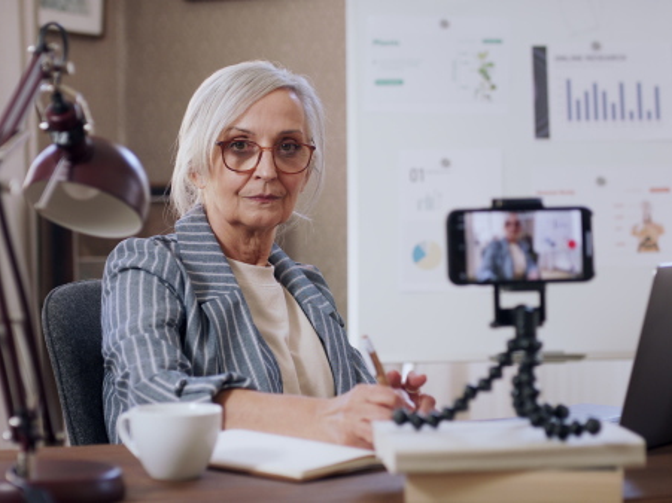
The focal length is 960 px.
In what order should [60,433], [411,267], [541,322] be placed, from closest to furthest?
[541,322] → [411,267] → [60,433]

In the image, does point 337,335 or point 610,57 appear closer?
point 337,335

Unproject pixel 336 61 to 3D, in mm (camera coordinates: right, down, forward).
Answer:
(0, -645, 3247)

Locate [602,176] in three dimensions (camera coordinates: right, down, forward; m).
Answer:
(0.71, -0.20, 2.52)

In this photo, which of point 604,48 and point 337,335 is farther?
point 604,48

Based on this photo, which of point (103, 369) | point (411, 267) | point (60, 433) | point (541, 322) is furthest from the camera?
point (60, 433)

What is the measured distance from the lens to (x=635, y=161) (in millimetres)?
2526

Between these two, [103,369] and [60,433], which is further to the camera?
[60,433]

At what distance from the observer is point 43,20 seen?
3088 mm

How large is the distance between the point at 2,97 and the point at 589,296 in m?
1.73

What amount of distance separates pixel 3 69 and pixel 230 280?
1617 mm

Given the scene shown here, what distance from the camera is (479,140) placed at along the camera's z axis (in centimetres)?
250

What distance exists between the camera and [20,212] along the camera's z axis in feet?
9.65

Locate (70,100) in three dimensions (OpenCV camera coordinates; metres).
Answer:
(-0.24, -0.14, 0.88)

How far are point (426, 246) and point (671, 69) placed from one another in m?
0.82

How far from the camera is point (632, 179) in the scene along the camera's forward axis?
252cm

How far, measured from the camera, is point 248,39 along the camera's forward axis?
3295 mm

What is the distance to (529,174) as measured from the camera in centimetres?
251

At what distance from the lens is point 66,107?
0.87m

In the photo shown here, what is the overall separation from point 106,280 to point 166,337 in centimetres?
17

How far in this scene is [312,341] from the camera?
1.57 m

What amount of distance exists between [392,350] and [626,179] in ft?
2.54

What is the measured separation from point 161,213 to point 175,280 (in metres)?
1.87
